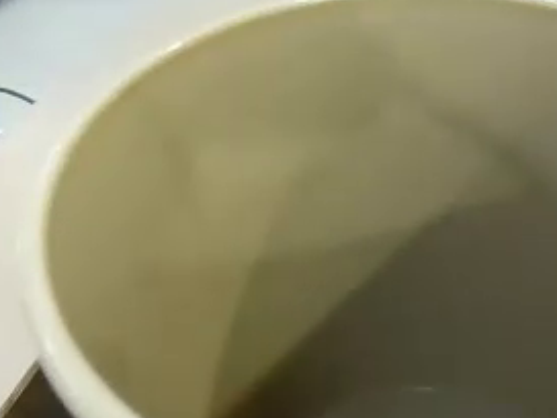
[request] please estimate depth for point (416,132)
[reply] I'd estimate 12.3 centimeters.
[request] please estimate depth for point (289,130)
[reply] I'd estimate 11.9 centimeters.
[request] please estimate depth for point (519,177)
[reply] I'd estimate 12.2 centimeters.
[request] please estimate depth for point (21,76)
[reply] I'd estimate 240.2 centimeters.
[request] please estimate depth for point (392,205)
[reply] I'd estimate 12.9 centimeters.
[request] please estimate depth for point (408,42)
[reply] I'd estimate 11.6 centimeters.
